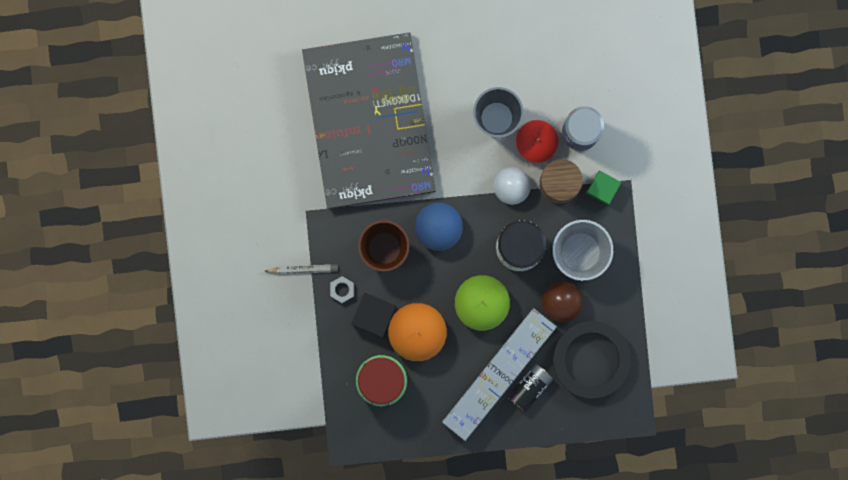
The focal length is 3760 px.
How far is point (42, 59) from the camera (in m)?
6.04
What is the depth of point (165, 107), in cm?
525.5
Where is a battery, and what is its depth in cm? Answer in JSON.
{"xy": [530, 387], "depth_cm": 520.5}
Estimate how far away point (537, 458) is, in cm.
601.4
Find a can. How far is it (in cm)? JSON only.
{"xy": [582, 128], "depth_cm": 511.9}
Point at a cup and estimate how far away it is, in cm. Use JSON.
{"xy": [383, 245], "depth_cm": 524.2}
